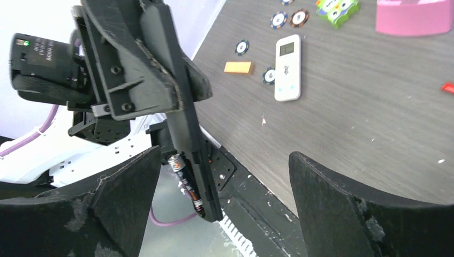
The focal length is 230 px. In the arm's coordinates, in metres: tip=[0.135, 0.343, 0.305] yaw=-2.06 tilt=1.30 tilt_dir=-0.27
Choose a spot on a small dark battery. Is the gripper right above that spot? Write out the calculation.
Small dark battery: at (175, 160)
Where the gripper would land: (342, 188)
Offset right in the image ≈ -0.039 m
Offset up in the image ≈ 0.001 m
Image right, in the arm's axes = (cos(yaw), sin(yaw)) = (cos(-2.06), sin(-2.06)) = (-0.470, -0.883)
Image up, in the arm's axes = (-sin(yaw), cos(yaw)) = (0.883, -0.470)
Move = offset right × image right + offset up × image up = -0.039 × (-0.470, -0.883) + 0.001 × (0.883, -0.470) = (0.019, 0.034) m
New position = tip + move = (0.135, 0.343) + (0.019, 0.034) = (0.154, 0.377) m
Distance to move = √(0.019² + 0.034²) = 0.039 m
Lined up (within 0.02 m)? 0.039 ≥ 0.02, so no
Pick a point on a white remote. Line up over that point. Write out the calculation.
White remote: at (287, 78)
Where the gripper would land: (342, 188)
Offset right in the image ≈ -0.058 m
Offset up in the image ≈ 0.203 m
Image right, in the arm's axes = (cos(yaw), sin(yaw)) = (cos(-2.06), sin(-2.06)) = (-0.470, -0.883)
Image up, in the arm's axes = (-sin(yaw), cos(yaw)) = (0.883, -0.470)
Move = offset right × image right + offset up × image up = -0.058 × (-0.470, -0.883) + 0.203 × (0.883, -0.470) = (0.207, -0.044) m
New position = tip + move = (0.135, 0.343) + (0.207, -0.044) = (0.342, 0.299) m
Distance to move = √(0.207² + (-0.044)²) = 0.212 m
Lined up to begin with (within 0.02 m)? 0.212 ≥ 0.02, so no
